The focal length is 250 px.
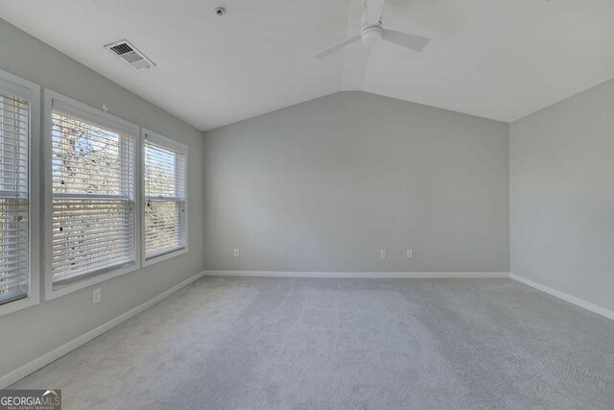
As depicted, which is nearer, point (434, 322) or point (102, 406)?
point (102, 406)

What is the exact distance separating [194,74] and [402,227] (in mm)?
3542

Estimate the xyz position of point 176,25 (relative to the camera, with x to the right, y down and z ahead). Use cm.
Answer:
(-105, -144, 201)

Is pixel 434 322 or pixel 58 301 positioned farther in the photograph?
pixel 434 322

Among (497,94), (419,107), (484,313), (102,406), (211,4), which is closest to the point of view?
(102,406)

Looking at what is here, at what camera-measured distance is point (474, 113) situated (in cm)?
393

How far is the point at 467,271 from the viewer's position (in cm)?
400

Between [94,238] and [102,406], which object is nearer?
[102,406]

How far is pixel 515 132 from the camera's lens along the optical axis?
12.7ft

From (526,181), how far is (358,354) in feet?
11.8

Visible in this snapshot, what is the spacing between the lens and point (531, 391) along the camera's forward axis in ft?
5.24

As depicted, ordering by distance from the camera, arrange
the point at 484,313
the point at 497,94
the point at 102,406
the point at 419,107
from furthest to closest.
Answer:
the point at 419,107
the point at 497,94
the point at 484,313
the point at 102,406

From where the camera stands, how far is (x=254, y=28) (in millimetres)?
2227

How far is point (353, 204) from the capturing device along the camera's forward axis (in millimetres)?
4086

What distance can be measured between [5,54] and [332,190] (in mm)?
3511

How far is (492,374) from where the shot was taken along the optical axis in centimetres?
175

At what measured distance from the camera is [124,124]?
259cm

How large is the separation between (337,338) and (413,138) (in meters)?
3.23

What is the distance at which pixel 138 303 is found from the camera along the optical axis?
2764 millimetres

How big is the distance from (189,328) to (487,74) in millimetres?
4236

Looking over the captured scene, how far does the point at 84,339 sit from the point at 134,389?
37.7 inches

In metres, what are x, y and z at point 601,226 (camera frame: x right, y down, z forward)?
(3.16, 0.23, 2.70)

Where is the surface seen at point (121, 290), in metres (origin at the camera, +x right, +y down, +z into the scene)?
(-1.89, 0.87, 2.55)
